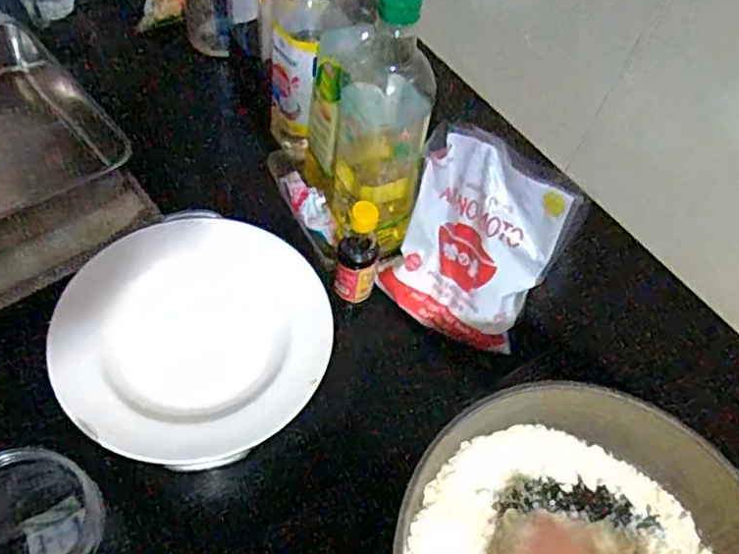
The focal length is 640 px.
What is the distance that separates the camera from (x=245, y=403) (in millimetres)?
487

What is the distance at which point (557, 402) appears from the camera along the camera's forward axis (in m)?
0.450

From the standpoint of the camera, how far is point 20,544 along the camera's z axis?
497mm

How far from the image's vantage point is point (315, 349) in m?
0.507

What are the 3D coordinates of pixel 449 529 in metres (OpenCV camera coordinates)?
(0.052, 0.162, 0.413)

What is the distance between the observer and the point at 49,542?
506mm

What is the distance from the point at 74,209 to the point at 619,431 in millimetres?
548

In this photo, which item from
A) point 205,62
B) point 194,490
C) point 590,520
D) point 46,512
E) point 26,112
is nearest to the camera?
point 590,520

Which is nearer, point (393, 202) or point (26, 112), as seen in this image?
point (393, 202)

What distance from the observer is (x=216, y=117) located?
0.930 metres

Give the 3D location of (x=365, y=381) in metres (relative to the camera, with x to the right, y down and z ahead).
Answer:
(-0.004, 0.109, 0.666)

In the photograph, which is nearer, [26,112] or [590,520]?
[590,520]

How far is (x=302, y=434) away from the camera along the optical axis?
0.632 m

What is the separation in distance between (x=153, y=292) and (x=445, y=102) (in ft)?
0.997

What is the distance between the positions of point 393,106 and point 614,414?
336 millimetres

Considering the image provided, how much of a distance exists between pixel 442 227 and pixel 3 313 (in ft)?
1.403

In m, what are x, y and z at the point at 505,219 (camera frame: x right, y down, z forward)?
(0.121, -0.051, 0.569)

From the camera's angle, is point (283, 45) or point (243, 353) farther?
point (283, 45)

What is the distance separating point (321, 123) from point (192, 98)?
366mm

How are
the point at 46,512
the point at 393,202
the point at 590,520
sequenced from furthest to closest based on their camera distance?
the point at 393,202, the point at 46,512, the point at 590,520

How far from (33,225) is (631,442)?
1.906 feet

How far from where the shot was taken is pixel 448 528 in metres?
0.413

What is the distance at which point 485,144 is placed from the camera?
571 millimetres
